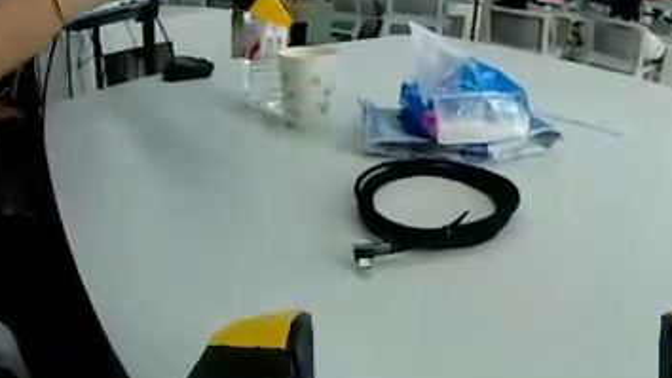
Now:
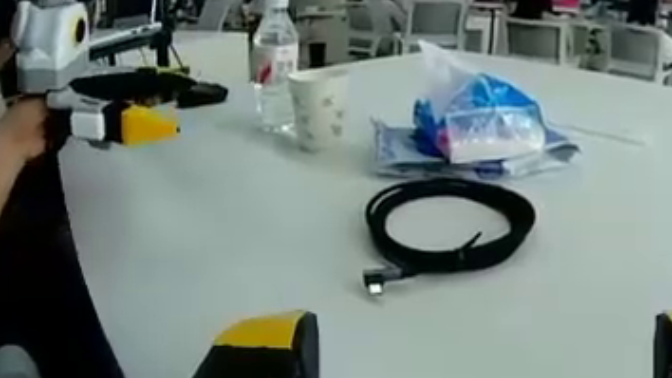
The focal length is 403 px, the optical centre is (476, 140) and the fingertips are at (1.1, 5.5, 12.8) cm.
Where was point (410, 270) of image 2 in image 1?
[399, 246]
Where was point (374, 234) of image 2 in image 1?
[363, 210]
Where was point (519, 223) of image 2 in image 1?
[504, 204]
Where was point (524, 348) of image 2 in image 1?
[513, 325]
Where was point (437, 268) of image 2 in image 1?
[425, 245]
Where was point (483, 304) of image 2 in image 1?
[471, 283]
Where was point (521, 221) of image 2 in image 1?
[506, 202]
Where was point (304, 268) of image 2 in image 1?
[291, 245]
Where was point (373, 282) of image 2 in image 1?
[362, 256]
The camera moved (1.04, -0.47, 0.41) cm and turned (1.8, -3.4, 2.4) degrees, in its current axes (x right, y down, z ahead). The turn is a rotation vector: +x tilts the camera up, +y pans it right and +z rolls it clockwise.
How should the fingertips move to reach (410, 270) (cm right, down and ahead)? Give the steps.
Match in image 1: (399, 246)
Lens distortion: small
Without the rotation = (399, 246) rotated by (-1.8, 3.4, -2.4) degrees = (428, 261)
Disparity in x = 428 - 410 = 18 px
Pixels from centre = 428 - 476 = -48 px
Depth = (focal length * move right - pixels from centre * move ahead) / disparity = (403 * 1.04 - (-48) * 0.41) / 18 = (419.12 - (-19.68)) / 18 = 438.8 / 18 = 24.4 cm
Right of the camera ≈ -4.2 cm
Down from the camera ≈ 8.3 cm
Offset = (right, down, depth) - fingertips = (-4.2, 8.3, 24.4) - (1.1, 5.5, 12.8) = (-5.3, 2.8, 11.6) cm
Between the fingers? no
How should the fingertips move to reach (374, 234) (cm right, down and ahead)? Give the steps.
Match in image 1: (363, 210)
Lens distortion: small
Without the rotation = (363, 210) rotated by (-1.8, 3.4, -2.4) degrees = (391, 226)
Disparity in x = 391 - 374 = 17 px
Pixels from centre = 391 - 476 = -85 px
Depth = (focal length * move right - pixels from centre * move ahead) / disparity = (403 * 1.04 - (-85) * 0.41) / 17 = (419.12 - (-34.85)) / 17 = 453.97 / 17 = 26.7 cm
Right of the camera ≈ -7.0 cm
Down from the camera ≈ 6.6 cm
Offset = (right, down, depth) - fingertips = (-7.0, 6.6, 26.7) - (1.1, 5.5, 12.8) = (-8.1, 1.1, 13.9) cm
Between the fingers? no
